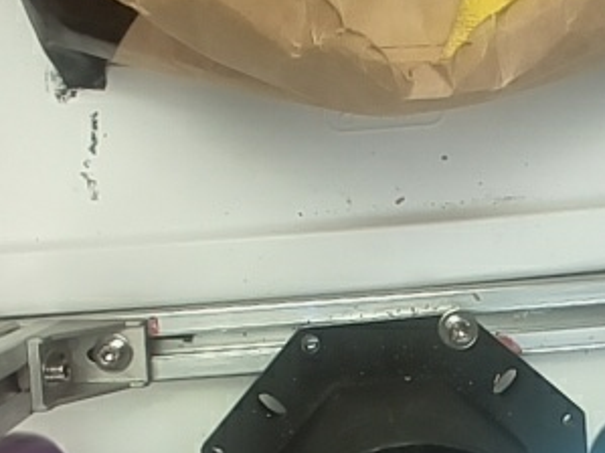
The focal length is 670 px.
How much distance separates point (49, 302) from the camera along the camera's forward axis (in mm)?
307

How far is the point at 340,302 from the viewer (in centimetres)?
30.2

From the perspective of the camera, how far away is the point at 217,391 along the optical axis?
317 mm

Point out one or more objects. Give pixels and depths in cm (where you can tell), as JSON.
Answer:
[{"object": "metal rail", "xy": [543, 334], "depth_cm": 29.8}, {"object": "white lid", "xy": [401, 180]}]

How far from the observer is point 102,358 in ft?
1.00

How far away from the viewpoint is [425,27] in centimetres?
28.2

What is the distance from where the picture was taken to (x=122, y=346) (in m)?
0.30
